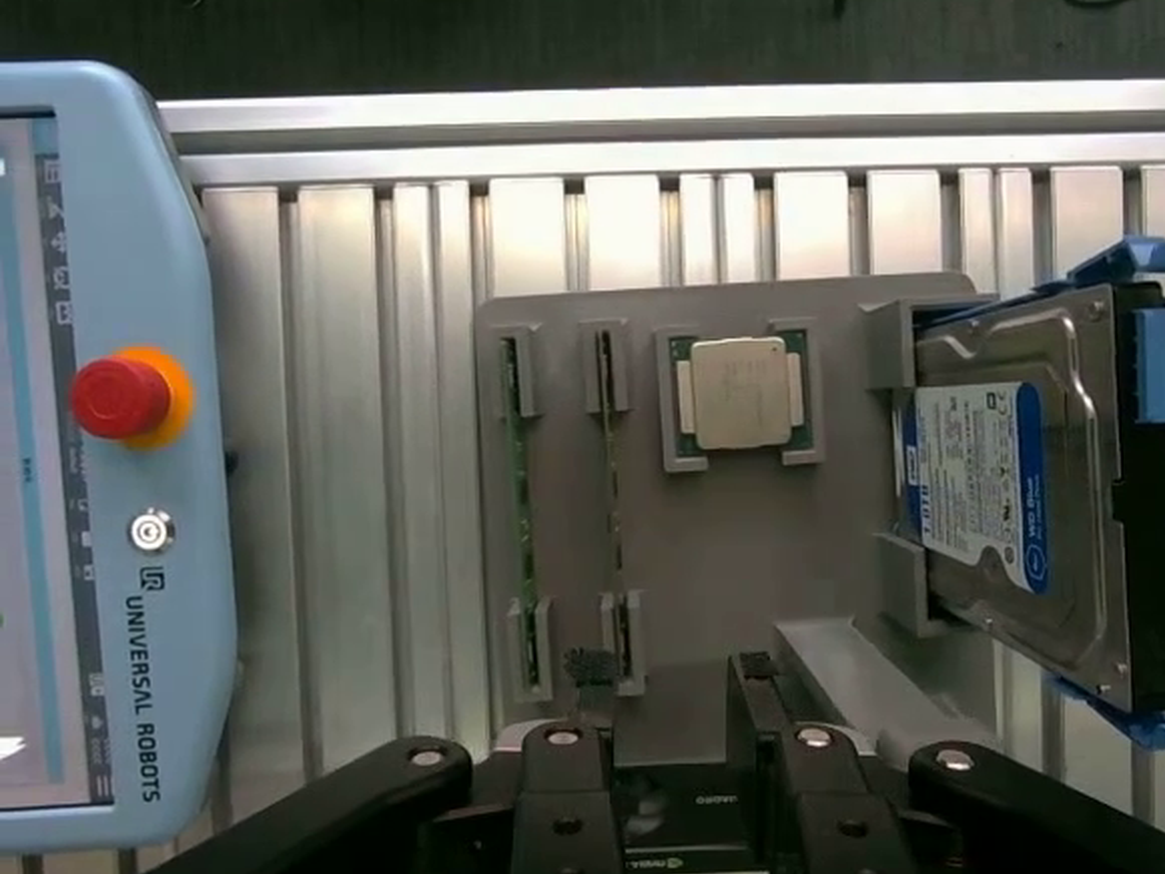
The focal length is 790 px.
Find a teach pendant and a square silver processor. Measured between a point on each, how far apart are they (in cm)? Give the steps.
Teach pendant: pixel (101, 460), depth ≈ 29.1 cm
Square silver processor: pixel (740, 391), depth ≈ 31.3 cm
Offset across the image ≈ 24.2 cm
Depth offset = 31.3 - 29.1 = 2.2 cm
Distance = √(offset across the image² + depth offset²) = √(24.2² + 2.2²) = 24.3 cm
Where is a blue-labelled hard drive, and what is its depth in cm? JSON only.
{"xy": [1003, 502], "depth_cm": 23.3}
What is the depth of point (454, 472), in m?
0.333
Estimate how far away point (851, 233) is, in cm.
33.8
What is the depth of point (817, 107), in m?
0.333
